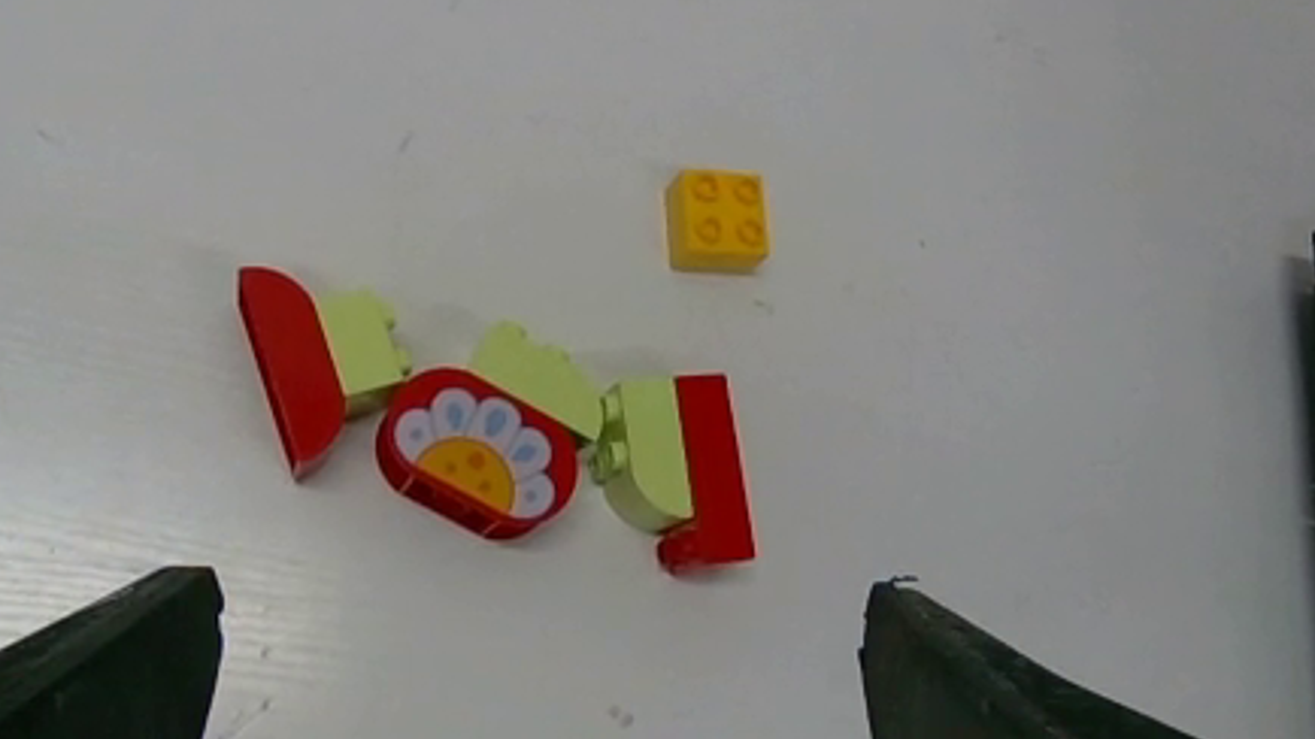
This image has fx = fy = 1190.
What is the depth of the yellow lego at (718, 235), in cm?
41.7
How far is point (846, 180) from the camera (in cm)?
46.6
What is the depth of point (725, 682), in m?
0.411
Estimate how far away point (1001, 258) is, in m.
0.479
